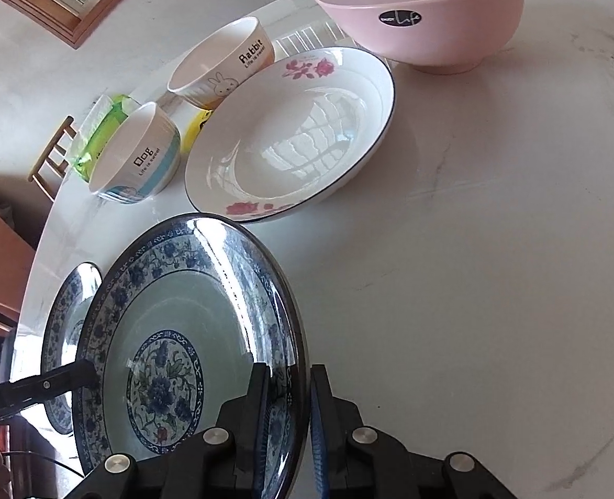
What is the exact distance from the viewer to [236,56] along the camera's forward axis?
0.787ft

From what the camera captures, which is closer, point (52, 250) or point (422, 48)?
point (422, 48)

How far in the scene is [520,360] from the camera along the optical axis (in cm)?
11.5

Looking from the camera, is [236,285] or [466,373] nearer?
[466,373]

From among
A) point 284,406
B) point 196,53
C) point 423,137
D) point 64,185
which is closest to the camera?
point 284,406

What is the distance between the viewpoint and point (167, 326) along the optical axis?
17.2 cm

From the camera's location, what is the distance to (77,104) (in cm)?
111.5

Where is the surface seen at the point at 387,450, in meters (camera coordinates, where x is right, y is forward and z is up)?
(0.021, 0.068, -0.049)

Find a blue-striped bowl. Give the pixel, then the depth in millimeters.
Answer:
(135, 156), 250 millimeters

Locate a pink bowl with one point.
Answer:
[422, 3]

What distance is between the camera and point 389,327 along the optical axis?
15.1 cm

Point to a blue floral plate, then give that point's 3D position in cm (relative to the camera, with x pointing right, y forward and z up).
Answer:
(192, 322), at (-6.2, 16.3, -3.9)

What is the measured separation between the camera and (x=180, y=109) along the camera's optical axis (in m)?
0.385

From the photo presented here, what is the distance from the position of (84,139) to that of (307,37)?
358 mm

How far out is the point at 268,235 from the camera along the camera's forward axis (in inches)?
8.35

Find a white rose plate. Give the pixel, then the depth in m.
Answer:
(292,135), 0.245 m

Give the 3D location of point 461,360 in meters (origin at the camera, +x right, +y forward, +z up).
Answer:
(0.071, 0.128, -0.048)

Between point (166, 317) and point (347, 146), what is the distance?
6.29 inches

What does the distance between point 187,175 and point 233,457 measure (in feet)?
0.708

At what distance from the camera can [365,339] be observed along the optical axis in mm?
154

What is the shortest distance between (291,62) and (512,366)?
0.896 ft

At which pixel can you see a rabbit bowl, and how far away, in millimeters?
[223,61], 237 millimeters
